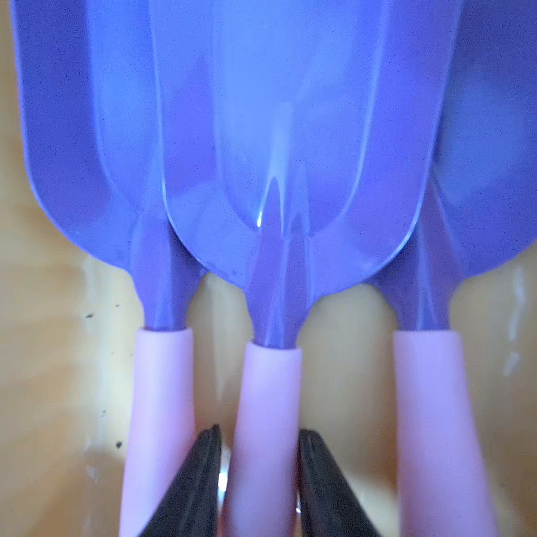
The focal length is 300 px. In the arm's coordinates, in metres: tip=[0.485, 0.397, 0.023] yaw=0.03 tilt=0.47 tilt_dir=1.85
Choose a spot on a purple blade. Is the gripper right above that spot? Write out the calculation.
Purple blade: pixel (83, 43)
Where the gripper would land: (259, 442)
Gap right in the image ≈ -0.049 m
Gap up in the image ≈ 0.110 m
Image right, in the arm's axes = (cos(yaw), sin(yaw)) = (cos(0.03), sin(0.03)) = (1.000, 0.030)
Image up, in the arm's axes = (-sin(yaw), cos(yaw)) = (-0.030, 1.000)
Move = gap right × image right + gap up × image up = -0.049 × (1.000, 0.030) + 0.110 × (-0.030, 1.000) = (-0.052, 0.109) m
Target = tip + move = (0.485, 0.397) + (-0.052, 0.109) = (0.433, 0.506) m
Length of the move = √((-0.052)² + 0.109²) = 0.121 m
Lined up (within 0.02 m)? 0.121 ≥ 0.02, so no
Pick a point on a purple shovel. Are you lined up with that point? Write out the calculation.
Purple shovel: pixel (300, 90)
Where the gripper would land: (259, 442)
Gap right in the image ≈ 0.012 m
Gap up in the image ≈ 0.097 m
Image right, in the arm's axes = (cos(yaw), sin(yaw)) = (cos(0.03), sin(0.03)) = (1.000, 0.030)
Image up, in the arm's axes = (-sin(yaw), cos(yaw)) = (-0.030, 1.000)
Move = gap right × image right + gap up × image up = 0.012 × (1.000, 0.030) + 0.097 × (-0.030, 1.000) = (0.009, 0.097) m
Target = tip + move = (0.485, 0.397) + (0.009, 0.097) = (0.494, 0.494) m
Length of the move = √(0.009² + 0.097²) = 0.097 m
Lined up (within 0.02 m)? 0.097 ≥ 0.02, so no
